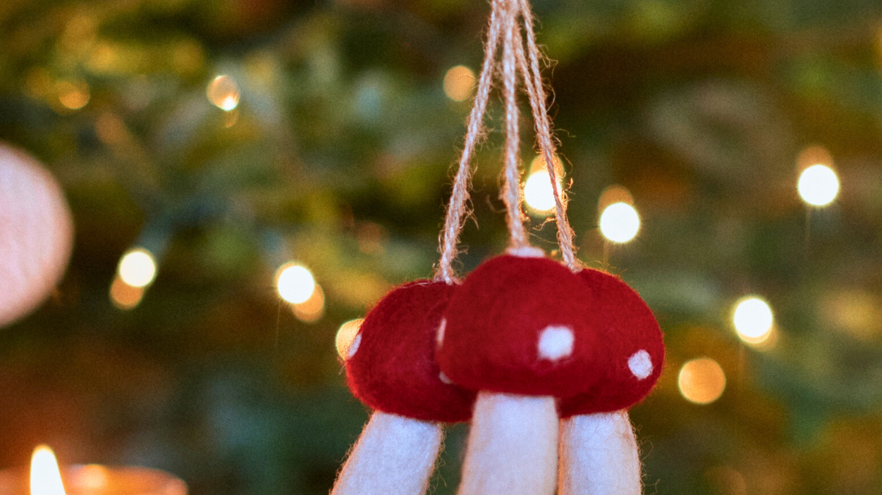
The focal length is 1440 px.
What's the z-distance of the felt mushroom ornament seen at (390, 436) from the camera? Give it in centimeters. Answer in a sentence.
The felt mushroom ornament seen at (390, 436) sits 29.3 cm from the camera.
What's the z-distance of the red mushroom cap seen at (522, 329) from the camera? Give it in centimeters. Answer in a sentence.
The red mushroom cap seen at (522, 329) sits 26.9 cm from the camera.
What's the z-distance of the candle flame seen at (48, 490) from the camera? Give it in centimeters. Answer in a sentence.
The candle flame seen at (48, 490) sits 44.7 cm from the camera.
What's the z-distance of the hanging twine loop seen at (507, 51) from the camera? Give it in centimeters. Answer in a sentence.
The hanging twine loop seen at (507, 51) sits 28.6 cm from the camera.
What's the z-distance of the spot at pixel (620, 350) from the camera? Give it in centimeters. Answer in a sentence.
The spot at pixel (620, 350) sits 28.7 cm from the camera.
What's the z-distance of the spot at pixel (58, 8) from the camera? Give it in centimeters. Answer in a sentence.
The spot at pixel (58, 8) sits 48.0 cm from the camera.
